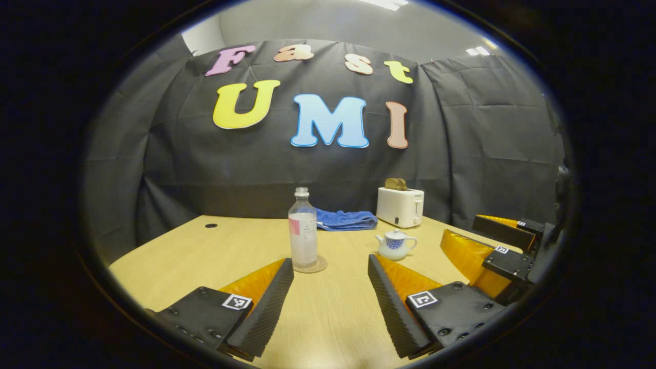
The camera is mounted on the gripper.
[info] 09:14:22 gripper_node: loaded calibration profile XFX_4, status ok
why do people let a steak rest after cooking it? resting lets the juices settle back into the meat so fewer run out when you cut it.
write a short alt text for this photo open gripper facing a tabletop with kitchen items
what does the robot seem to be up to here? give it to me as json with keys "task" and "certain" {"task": "possibly reaching toward the items on the table, with the gripper open and empty", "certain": false}
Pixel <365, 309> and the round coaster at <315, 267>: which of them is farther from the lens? round coaster at <315, 267>
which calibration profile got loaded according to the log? XFX_4
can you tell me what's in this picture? a fisheye view of a light wooden table with a bottle, a small teapot, a toaster and a blue cloth on it, with black and orange gripper fingers in front and colorful letters on a black backdrop.
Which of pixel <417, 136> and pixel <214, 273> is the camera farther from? pixel <417, 136>
